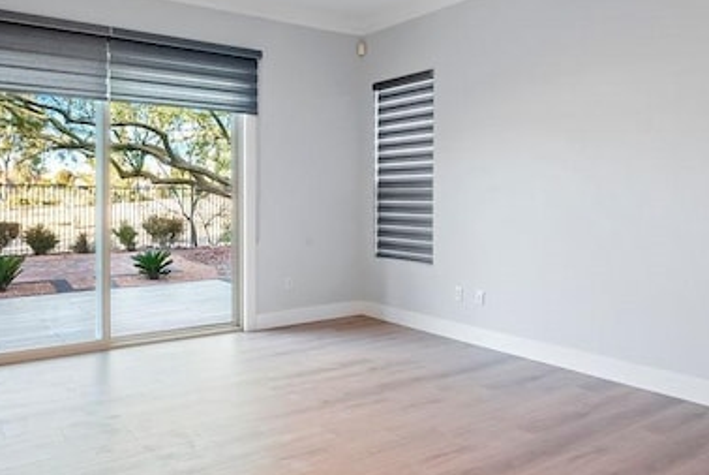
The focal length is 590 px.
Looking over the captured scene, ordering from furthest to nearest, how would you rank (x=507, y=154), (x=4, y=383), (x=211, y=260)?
(x=211, y=260) → (x=507, y=154) → (x=4, y=383)

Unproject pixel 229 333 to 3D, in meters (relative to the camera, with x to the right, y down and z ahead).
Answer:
(-1.08, 0.82, 5.17)

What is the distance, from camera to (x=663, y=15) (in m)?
3.52

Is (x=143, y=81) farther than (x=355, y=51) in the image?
No

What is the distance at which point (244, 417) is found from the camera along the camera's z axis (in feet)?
10.7

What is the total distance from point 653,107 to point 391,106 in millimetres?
2488

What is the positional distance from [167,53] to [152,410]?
281cm

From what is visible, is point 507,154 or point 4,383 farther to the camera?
point 507,154

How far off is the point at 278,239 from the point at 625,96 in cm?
307

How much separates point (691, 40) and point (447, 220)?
2.25 metres

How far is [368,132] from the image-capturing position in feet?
18.9

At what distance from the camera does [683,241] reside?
3.51 m

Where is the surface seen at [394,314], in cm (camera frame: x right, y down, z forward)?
(38, 71, 560)

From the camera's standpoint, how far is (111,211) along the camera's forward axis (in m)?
4.64

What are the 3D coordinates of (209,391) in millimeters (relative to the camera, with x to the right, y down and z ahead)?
(-890, 935, 3688)

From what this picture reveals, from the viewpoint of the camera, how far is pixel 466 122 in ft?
15.8

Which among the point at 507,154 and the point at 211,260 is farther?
the point at 211,260

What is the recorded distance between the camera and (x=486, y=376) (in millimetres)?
3999

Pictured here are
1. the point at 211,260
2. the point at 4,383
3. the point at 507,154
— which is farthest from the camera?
the point at 211,260

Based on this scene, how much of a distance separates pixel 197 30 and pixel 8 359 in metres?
2.88

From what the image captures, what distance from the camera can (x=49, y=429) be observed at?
10.2ft

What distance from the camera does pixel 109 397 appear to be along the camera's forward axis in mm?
3579

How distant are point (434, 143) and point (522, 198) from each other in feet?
3.37
